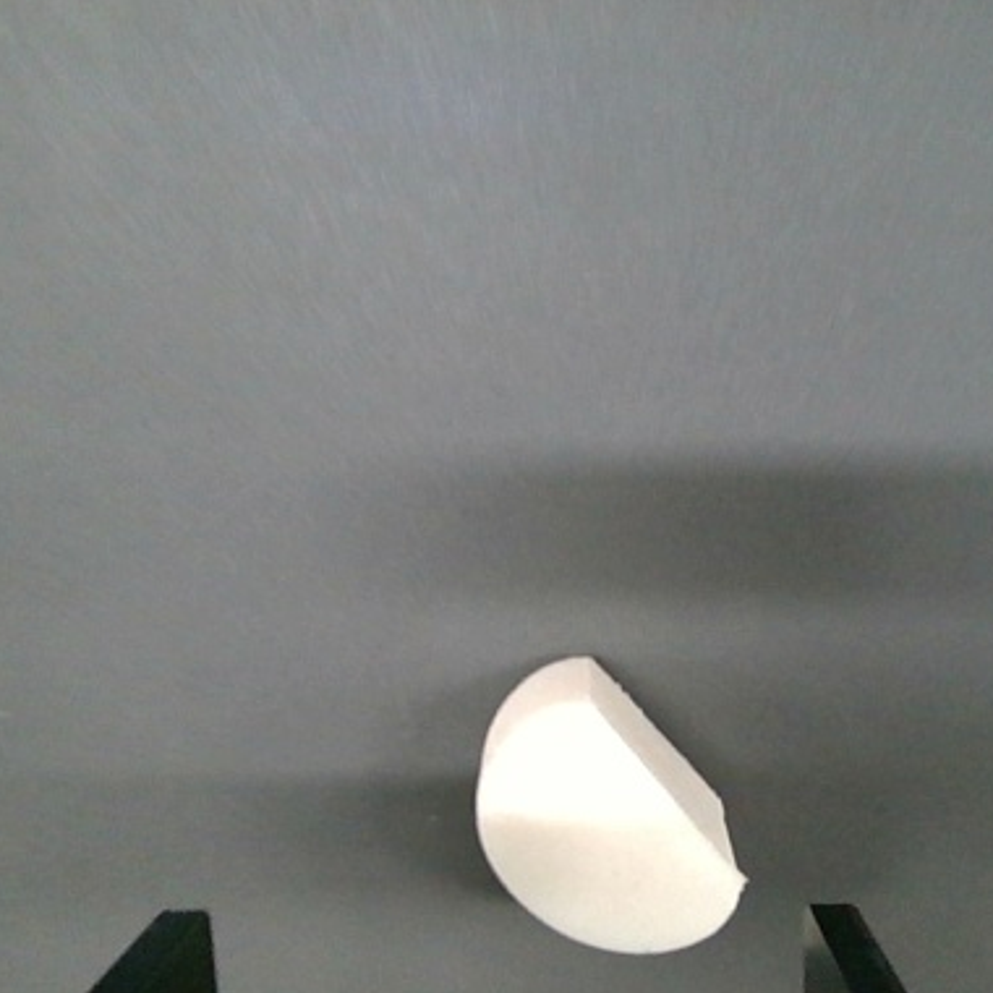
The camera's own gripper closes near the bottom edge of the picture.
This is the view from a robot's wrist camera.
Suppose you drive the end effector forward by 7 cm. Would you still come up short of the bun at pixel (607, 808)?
no
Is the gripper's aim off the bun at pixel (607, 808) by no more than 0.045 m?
yes
